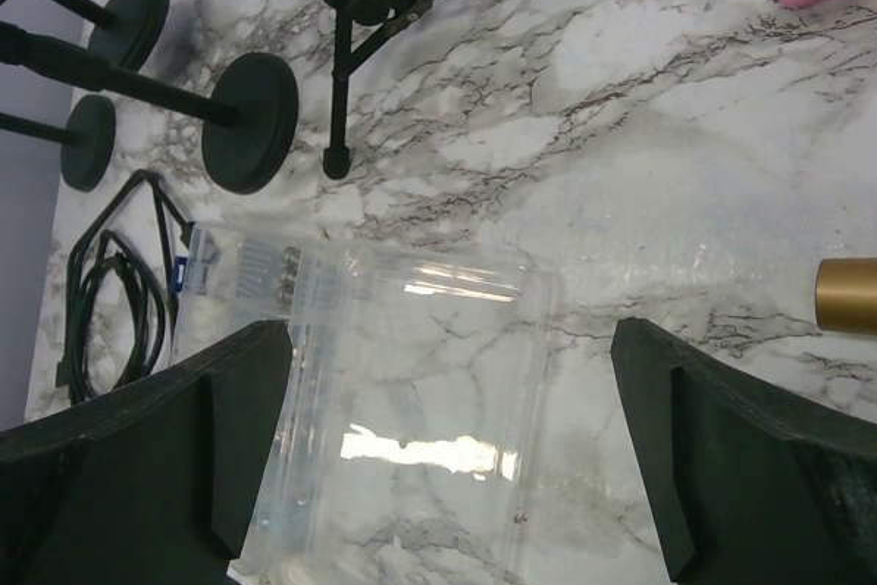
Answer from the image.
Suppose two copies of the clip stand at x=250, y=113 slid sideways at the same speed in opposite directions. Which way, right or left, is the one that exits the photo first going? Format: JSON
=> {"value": "left"}
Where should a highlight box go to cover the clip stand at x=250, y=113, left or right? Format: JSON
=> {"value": "left"}
